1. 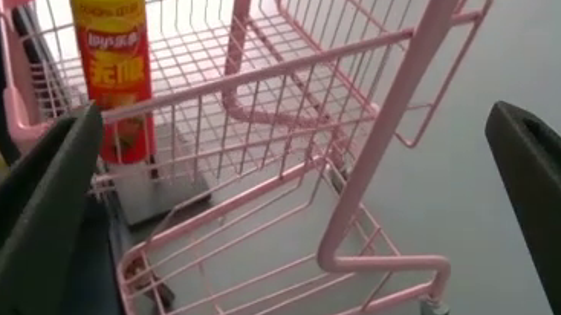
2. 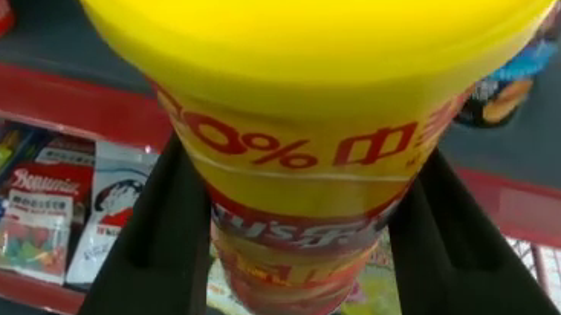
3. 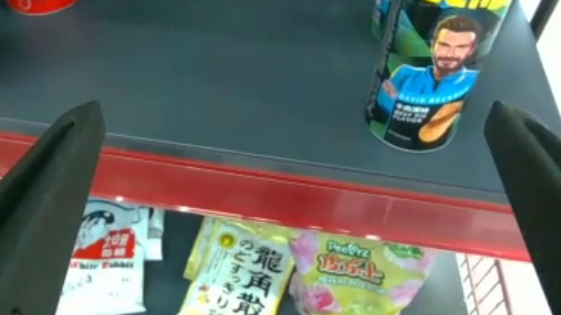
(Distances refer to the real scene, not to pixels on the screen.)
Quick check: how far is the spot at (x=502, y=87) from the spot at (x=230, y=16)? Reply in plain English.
The actual distance between the spot at (x=502, y=87) and the spot at (x=230, y=16) is close to 24 cm.
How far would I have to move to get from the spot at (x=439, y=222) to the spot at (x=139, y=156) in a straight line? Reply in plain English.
Straight-line distance, the spot at (x=439, y=222) to the spot at (x=139, y=156): 21 cm.
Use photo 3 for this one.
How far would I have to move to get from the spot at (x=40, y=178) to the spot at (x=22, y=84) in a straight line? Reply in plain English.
As the crow flies, the spot at (x=40, y=178) to the spot at (x=22, y=84) is 33 cm.
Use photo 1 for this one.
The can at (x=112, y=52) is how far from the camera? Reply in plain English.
The can at (x=112, y=52) has a depth from the camera of 46 cm.
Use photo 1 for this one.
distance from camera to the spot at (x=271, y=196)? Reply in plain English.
From where the picture was taken, the spot at (x=271, y=196) is about 126 cm away.
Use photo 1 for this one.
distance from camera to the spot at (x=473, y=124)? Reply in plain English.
The distance between the lens and the spot at (x=473, y=124) is 145 cm.
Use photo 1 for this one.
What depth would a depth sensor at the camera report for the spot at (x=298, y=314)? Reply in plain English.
The camera sees the spot at (x=298, y=314) at a depth of 105 cm.
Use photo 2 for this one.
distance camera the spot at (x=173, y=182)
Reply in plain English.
The distance between the lens and the spot at (x=173, y=182) is 10 cm.
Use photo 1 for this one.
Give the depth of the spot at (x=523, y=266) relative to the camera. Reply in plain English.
The camera sees the spot at (x=523, y=266) at a depth of 116 cm.
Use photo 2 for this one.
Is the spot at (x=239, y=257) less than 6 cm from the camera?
No.
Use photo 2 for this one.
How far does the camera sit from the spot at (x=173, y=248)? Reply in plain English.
The depth of the spot at (x=173, y=248) is 9 cm.
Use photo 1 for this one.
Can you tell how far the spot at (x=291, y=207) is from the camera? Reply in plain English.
Looking through the camera, the spot at (x=291, y=207) is about 124 cm away.
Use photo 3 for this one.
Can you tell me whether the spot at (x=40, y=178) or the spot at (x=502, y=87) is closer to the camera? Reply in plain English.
Weighing the spot at (x=40, y=178) against the spot at (x=502, y=87) for camera distance, the nearer is the spot at (x=40, y=178).
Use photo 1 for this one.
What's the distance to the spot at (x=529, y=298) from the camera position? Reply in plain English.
The spot at (x=529, y=298) lies at roughly 111 cm from the camera.
